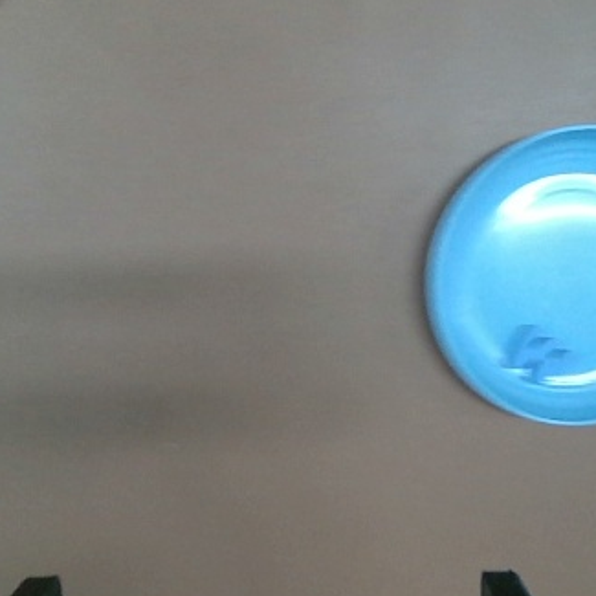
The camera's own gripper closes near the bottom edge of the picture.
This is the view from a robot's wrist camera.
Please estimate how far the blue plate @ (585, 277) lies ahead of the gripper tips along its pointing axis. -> 32.5 centimetres
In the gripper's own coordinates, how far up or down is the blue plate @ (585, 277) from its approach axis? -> 5.5 centimetres up
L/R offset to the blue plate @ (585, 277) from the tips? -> 19.4 centimetres to the right
